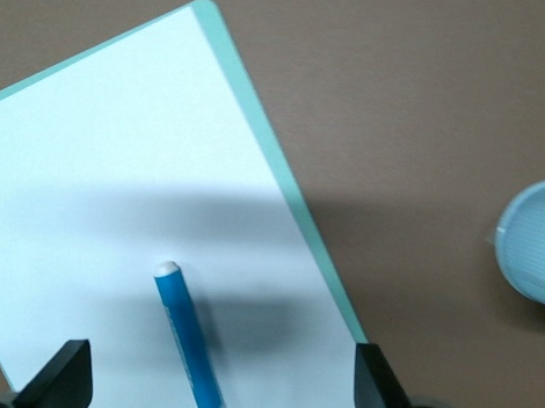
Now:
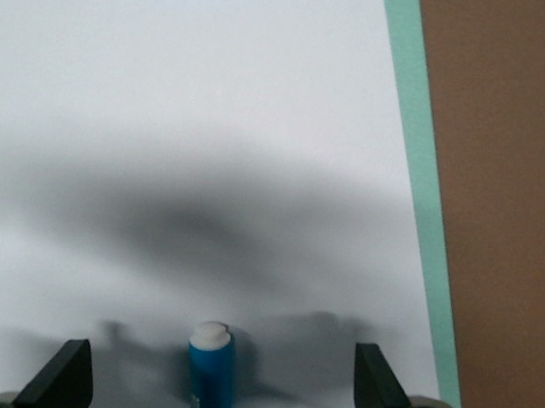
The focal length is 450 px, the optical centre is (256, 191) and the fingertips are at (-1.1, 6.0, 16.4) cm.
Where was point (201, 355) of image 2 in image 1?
[161, 280]
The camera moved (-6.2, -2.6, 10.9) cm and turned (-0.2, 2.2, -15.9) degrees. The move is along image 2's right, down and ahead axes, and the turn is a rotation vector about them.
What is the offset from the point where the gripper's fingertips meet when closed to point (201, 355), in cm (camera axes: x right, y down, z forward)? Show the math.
Same point in image 1: (161, 280)
Lens distortion: small
Without the rotation = (161, 280) rotated by (0.2, -2.2, 15.9) degrees = (122, 247)
Shift in y = 247 - 355 = -108 px
Pixels from centre = 247 - 191 = 56 px
Depth = (focal length * move down - pixels from centre * move ahead) / shift = (450 * (-2.6) - 56 * 10.9) / (-108) = (-1170 - 610.4) / (-108) = -1780.4 / (-108) = 16.5 cm
Right of the camera = (x - centre x) * depth / focal length = (201 - 256) * 16.5 / 450 = -2.0 cm
Down from the camera = (y - centre y) * depth / focal length = (355 - 191) * 16.5 / 450 = 6.0 cm
Offset = (right, down, depth) - fingertips = (-2.0, 6.0, 16.5) - (-1.1, 6.0, 16.4) = (-0.9, 0.0, 0.1) cm
If I closed now, would that point be between the fingertips? yes
